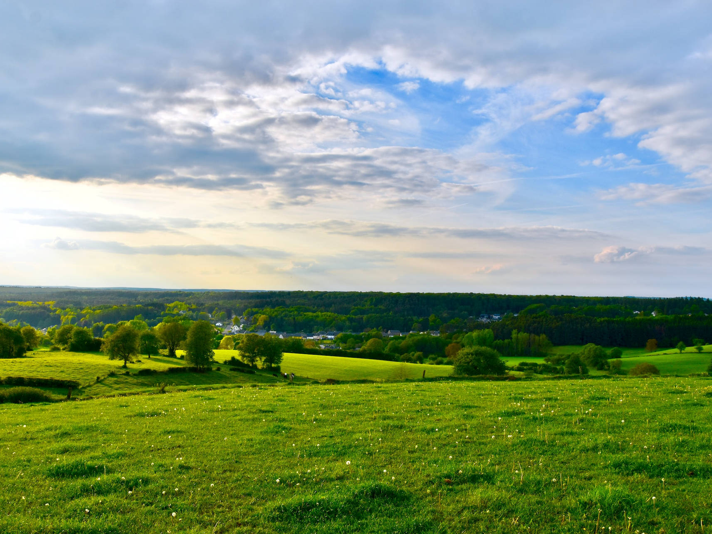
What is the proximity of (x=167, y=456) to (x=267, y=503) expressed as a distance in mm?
4416

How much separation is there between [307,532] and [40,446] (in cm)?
984

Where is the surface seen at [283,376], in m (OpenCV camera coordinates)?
(-10.84, 16.32, 63.78)

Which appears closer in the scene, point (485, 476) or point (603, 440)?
point (485, 476)

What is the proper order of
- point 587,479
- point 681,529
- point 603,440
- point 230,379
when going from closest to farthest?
point 681,529
point 587,479
point 603,440
point 230,379

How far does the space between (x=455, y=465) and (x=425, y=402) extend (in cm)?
834

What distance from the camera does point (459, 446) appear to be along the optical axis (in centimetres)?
1145

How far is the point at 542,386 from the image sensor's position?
22.6 m

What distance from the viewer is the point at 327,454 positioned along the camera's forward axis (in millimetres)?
11096

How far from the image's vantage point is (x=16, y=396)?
2551 centimetres

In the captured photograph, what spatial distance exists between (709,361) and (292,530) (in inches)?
3664

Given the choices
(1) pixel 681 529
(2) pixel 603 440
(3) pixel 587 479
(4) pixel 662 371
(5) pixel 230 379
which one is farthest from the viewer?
(4) pixel 662 371

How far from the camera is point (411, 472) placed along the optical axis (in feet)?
31.8

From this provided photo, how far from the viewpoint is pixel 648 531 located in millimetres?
7113

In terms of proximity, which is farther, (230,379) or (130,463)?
(230,379)

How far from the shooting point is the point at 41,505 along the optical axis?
823cm

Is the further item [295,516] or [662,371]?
[662,371]

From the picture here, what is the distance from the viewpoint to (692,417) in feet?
44.3

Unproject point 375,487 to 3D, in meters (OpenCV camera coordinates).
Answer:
(0.37, 4.35, 8.57)

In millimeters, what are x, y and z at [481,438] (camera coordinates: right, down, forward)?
(3442, 4737, 12096)

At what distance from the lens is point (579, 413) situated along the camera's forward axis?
47.8ft

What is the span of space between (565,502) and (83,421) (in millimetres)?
16136

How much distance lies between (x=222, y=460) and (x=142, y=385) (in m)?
43.4
